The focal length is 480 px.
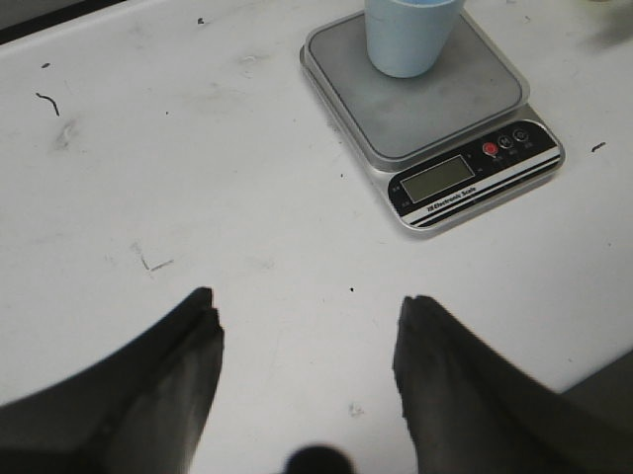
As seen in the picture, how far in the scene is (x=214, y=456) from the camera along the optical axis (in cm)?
30.9

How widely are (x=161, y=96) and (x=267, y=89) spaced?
9.4 cm

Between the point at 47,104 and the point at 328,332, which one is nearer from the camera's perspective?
the point at 328,332

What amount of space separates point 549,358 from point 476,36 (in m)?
0.262

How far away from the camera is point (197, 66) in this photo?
448 millimetres

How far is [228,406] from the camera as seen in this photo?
32.2 centimetres

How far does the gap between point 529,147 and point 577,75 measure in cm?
11.3

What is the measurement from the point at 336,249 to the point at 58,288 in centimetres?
20.6

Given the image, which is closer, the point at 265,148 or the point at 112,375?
the point at 112,375

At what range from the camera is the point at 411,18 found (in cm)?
32.1

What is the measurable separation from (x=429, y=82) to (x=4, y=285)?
1.175ft

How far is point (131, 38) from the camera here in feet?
1.521

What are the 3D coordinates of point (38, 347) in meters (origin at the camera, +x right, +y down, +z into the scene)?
(-0.194, 0.092, 0.340)

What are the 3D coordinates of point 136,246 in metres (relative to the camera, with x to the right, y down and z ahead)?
(-0.138, 0.024, 0.372)

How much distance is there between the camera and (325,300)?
352mm

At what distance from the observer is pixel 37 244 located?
374mm

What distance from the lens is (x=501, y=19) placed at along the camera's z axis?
0.468 metres

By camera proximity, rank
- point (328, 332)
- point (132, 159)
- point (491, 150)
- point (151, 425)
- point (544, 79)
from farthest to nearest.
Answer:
1. point (544, 79)
2. point (132, 159)
3. point (491, 150)
4. point (328, 332)
5. point (151, 425)

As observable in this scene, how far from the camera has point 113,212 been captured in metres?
0.384

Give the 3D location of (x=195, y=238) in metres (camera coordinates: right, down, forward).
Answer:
(-0.094, 0.018, 0.374)

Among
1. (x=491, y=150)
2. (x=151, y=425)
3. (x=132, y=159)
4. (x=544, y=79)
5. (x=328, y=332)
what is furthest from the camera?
(x=544, y=79)

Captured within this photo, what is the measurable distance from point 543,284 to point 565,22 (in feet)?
0.882
